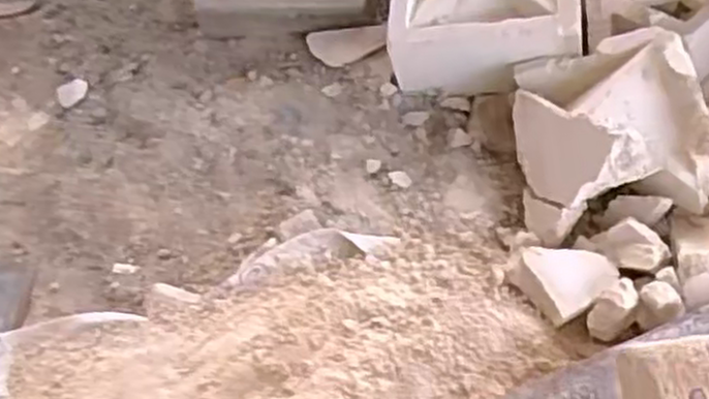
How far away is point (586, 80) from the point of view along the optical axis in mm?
795

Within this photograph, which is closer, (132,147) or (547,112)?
(547,112)

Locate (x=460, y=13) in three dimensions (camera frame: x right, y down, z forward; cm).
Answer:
(11.1, -19.4, 84.3)

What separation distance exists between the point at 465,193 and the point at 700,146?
0.733 feet

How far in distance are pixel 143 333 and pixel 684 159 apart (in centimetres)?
51.3

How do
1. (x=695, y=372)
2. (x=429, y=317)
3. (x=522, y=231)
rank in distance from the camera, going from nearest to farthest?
1. (x=695, y=372)
2. (x=429, y=317)
3. (x=522, y=231)

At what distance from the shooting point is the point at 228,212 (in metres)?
0.848

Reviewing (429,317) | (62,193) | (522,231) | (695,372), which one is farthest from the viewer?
(62,193)

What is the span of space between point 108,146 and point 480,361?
1.630 feet

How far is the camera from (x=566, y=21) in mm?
781

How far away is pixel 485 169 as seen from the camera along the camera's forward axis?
832 mm

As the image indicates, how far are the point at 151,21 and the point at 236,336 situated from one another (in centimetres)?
49.2

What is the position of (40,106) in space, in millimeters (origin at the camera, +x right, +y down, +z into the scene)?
(-368, -109, 970)

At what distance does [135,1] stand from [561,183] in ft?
2.009

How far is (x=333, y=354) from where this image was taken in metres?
0.665

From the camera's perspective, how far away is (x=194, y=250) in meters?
0.829

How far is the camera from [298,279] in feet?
2.450

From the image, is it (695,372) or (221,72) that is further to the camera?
(221,72)

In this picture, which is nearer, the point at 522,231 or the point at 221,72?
the point at 522,231

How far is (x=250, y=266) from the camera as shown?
772 mm

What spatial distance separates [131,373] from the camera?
69.9cm

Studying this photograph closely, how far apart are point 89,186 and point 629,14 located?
1.980 feet

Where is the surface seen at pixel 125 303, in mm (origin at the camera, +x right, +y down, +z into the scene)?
(-224, 102, 808)
